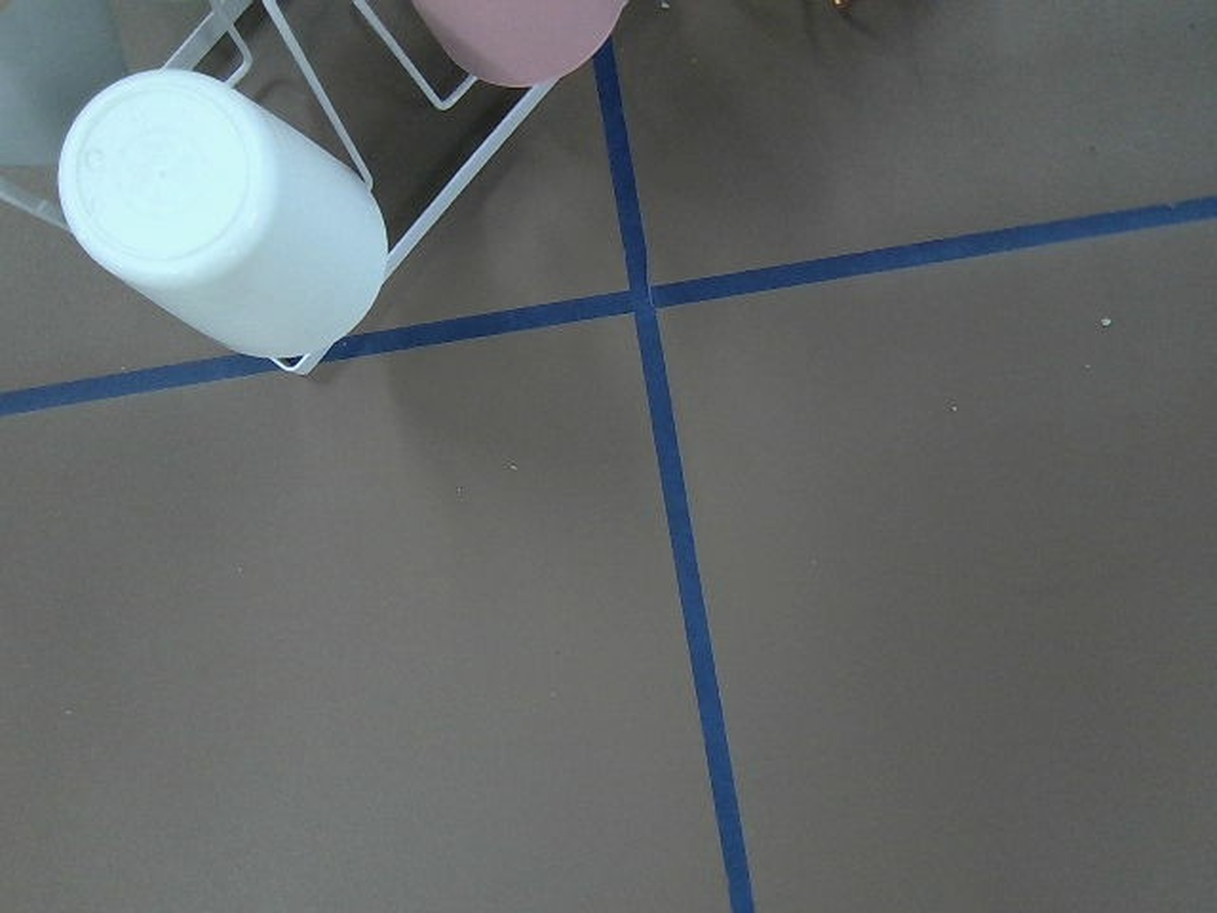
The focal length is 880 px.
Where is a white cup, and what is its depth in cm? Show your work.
Position in the image: (213, 208)
Endpoints: (78, 118), (366, 310)
Apparent span = √((366 − 78)² + (310 − 118)²) = 346 px
Actual span ≈ 9.5 cm
Depth = focal length × actual span ÷ apparent span = 880 × 9.5 ÷ 346 = 24.2 cm
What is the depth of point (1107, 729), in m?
0.378
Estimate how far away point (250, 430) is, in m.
0.382
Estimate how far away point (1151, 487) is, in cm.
38.0
